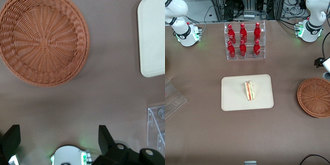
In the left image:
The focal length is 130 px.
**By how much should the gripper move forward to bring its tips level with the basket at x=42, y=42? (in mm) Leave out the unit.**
316

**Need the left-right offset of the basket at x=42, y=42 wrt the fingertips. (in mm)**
79 to the left

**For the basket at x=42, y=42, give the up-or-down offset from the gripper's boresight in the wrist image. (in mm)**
145 up

